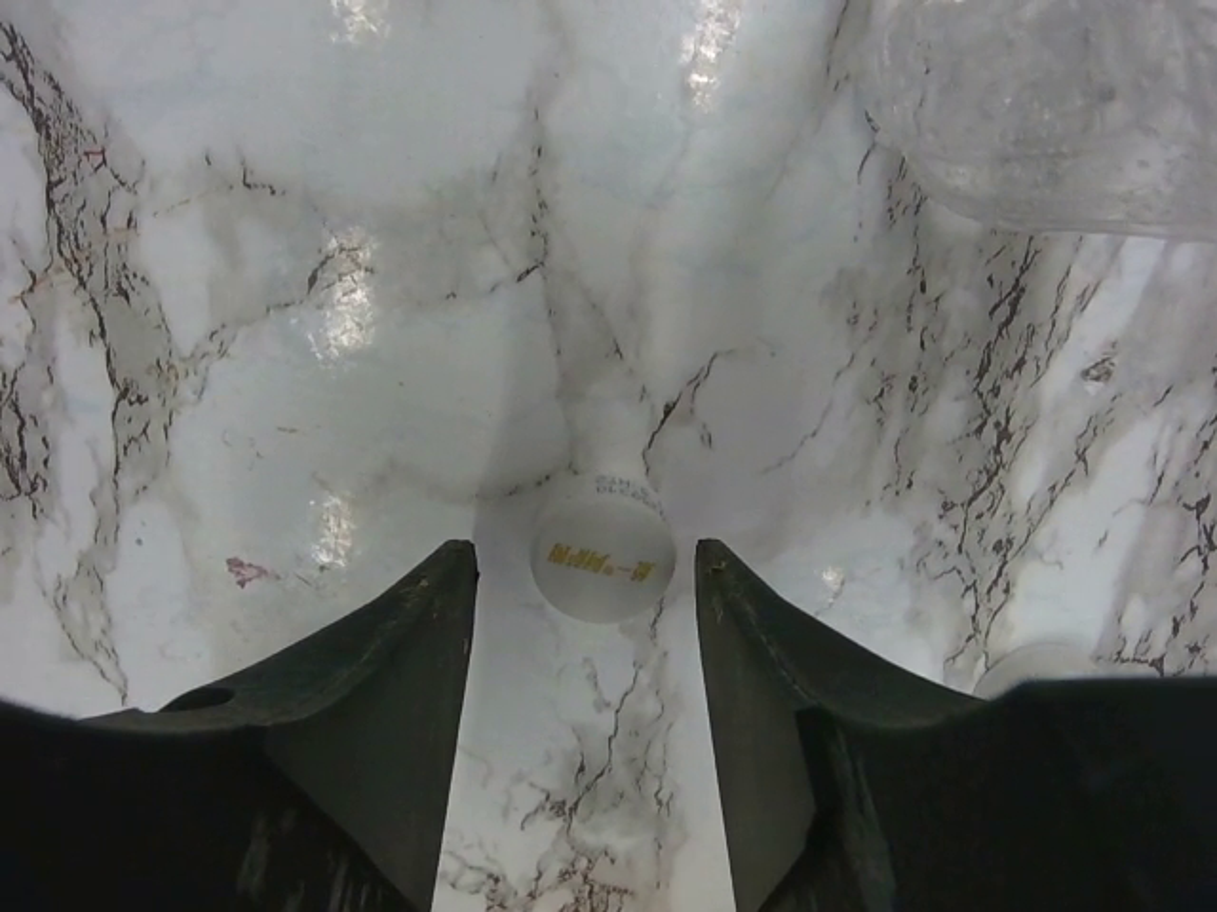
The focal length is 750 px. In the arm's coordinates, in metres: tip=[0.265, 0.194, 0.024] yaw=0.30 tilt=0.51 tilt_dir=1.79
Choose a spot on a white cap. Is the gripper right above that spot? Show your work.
White cap: pixel (601, 542)
Spot straight below the gripper: (583, 556)
Offset right in the picture ≈ 0.004 m
Offset up in the picture ≈ 0.003 m
Picture right, in the arm's axes = (cos(yaw), sin(yaw)) = (cos(0.30), sin(0.30)) = (0.955, 0.296)
Picture up, in the arm's axes = (-sin(yaw), cos(yaw)) = (-0.296, 0.955)
Move = offset right × picture right + offset up × picture up = 0.004 × (0.955, 0.296) + 0.003 × (-0.296, 0.955) = (0.003, 0.004) m
Goal = tip + move = (0.265, 0.194) + (0.003, 0.004) = (0.268, 0.198) m
Distance to move = √(0.003² + 0.004²) = 0.005 m
Lined up (within 0.02 m)? 0.005 < 0.02, so yes
